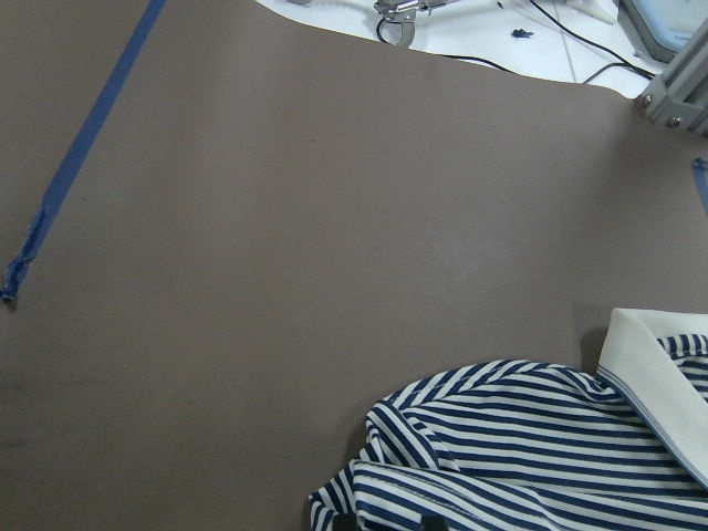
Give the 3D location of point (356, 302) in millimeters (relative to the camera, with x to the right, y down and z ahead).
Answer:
(1, 17, 260)

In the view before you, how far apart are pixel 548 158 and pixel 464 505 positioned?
9.61 inches

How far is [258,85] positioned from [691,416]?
30.5cm

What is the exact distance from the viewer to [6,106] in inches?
11.09

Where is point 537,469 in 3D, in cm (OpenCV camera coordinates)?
(8.1, 9.0, 22.9)

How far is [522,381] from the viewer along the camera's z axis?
0.812 ft

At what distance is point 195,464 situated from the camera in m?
0.20

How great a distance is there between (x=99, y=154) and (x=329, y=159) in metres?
0.13

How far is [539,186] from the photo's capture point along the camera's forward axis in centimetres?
33.4

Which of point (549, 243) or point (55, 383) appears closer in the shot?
point (55, 383)

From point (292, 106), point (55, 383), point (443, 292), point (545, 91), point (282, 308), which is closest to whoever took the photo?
point (55, 383)

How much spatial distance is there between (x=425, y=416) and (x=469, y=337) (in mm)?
54

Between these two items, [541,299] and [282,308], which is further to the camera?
[541,299]

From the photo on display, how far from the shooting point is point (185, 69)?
326 millimetres

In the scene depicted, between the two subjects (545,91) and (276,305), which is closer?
(276,305)

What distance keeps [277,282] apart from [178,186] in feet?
0.26

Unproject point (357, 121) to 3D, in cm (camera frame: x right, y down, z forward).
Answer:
(0.2, -9.5, 33.3)

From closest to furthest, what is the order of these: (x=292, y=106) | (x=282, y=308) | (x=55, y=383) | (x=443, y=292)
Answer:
1. (x=55, y=383)
2. (x=282, y=308)
3. (x=443, y=292)
4. (x=292, y=106)

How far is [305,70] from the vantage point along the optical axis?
350 millimetres

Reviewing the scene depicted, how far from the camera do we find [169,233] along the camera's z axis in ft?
0.85

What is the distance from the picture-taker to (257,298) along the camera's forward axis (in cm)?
25.0

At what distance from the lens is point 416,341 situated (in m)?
0.26

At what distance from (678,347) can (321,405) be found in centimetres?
19.3
